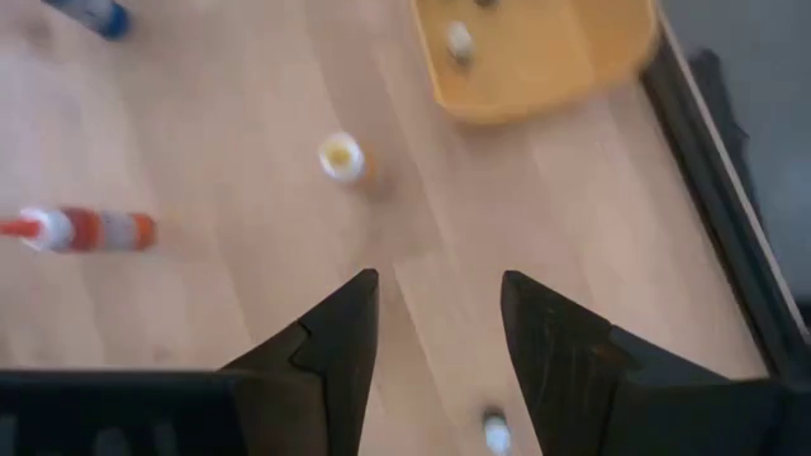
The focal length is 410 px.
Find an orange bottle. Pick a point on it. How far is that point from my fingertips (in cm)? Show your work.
Where the fingertips would meet: at (444, 294), depth ≈ 10.9 cm
Orange bottle: at (66, 228), depth ≈ 28.6 cm
Forward = object depth - fingertip depth = 28.6 - 10.9 = 17.7 cm
Right of the fingertips ≈ -24.9 cm
Down from the fingertips ≈ -1.6 cm
Distance = √(forward² + right² + down²) = √(17.7² + (-24.9)² + (-1.6)²) = 30.6 cm
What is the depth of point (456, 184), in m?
0.340
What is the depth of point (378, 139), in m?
0.351
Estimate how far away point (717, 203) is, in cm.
30.1
